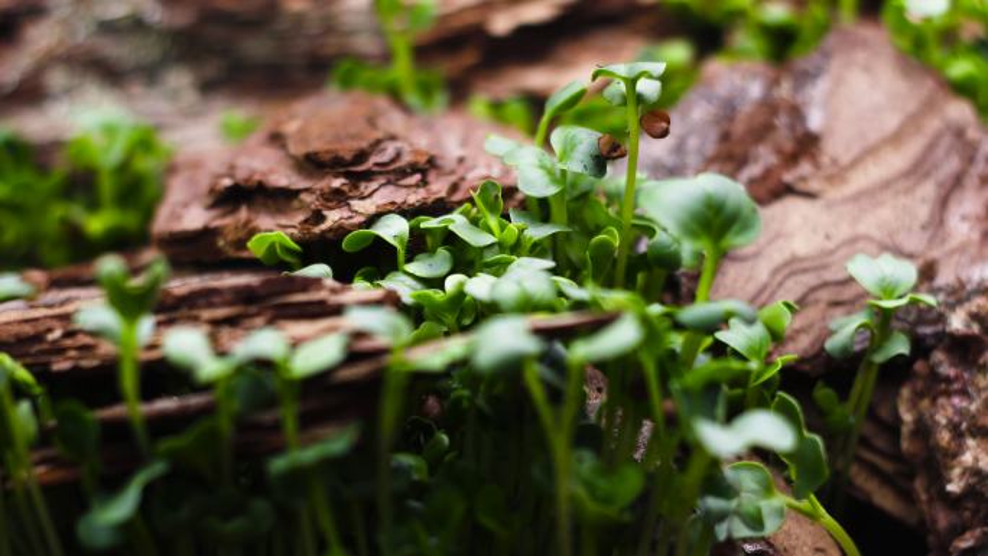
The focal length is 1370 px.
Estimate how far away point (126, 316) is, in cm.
16.8
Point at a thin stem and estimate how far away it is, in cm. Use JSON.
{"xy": [629, 182], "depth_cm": 19.9}
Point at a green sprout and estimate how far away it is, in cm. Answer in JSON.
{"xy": [880, 337], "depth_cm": 20.8}
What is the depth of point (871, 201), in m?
0.25
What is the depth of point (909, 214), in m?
0.24
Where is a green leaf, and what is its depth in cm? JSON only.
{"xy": [704, 211], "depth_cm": 18.0}
